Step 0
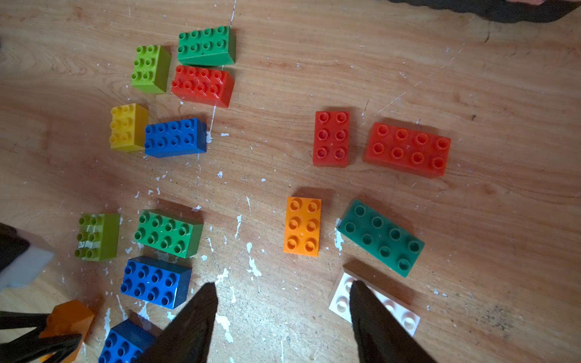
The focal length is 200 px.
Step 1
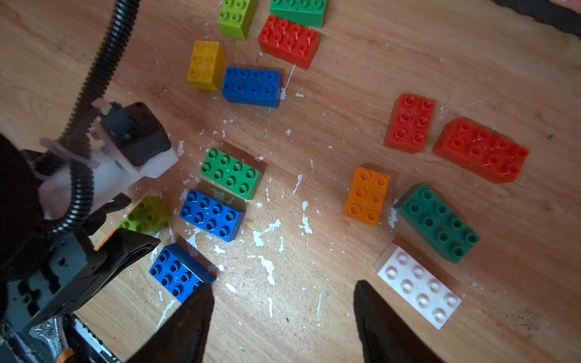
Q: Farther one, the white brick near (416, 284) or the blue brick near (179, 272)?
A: blue brick
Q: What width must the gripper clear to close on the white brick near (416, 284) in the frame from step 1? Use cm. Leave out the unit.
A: 3.2
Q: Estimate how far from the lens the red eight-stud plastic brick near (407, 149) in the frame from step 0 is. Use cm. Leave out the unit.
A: 17.9
